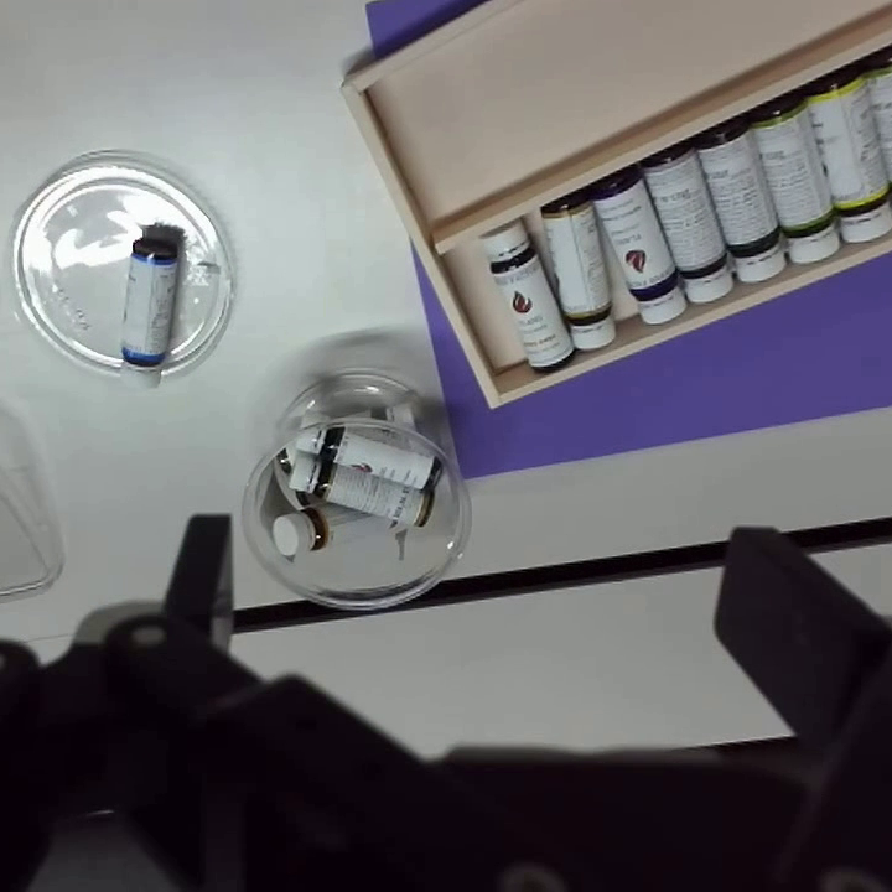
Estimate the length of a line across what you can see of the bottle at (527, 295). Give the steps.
Actual span ≈ 8.0 cm
Endpoints: (499, 228), (557, 367)
Span in pixels = √((557 - 499)² + (367 - 228)²) = 151 px
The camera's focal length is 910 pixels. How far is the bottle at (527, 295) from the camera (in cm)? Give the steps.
Depth = focal length × actual span / span in pixels = 910 × 8.0 / 151 = 48.2 cm
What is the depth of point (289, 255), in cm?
47.8
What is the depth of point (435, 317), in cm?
49.0
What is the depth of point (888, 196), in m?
0.426
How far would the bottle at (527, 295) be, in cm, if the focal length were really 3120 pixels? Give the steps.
Depth = focal length × actual span / span in pixels = 3120 × 8.0 / 151 = 165.3 cm
